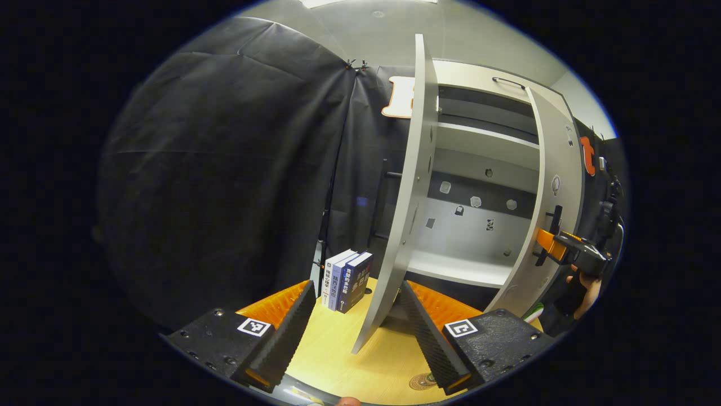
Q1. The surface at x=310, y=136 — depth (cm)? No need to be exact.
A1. 61 centimeters

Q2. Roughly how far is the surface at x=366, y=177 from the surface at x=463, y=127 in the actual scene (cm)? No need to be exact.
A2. 50 centimeters

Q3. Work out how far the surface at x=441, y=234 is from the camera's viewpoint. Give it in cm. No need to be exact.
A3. 66 centimeters

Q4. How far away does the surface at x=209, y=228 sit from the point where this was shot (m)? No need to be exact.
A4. 0.37 meters

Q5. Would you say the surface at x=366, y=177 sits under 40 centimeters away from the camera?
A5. No

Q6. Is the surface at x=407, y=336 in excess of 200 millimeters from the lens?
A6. Yes

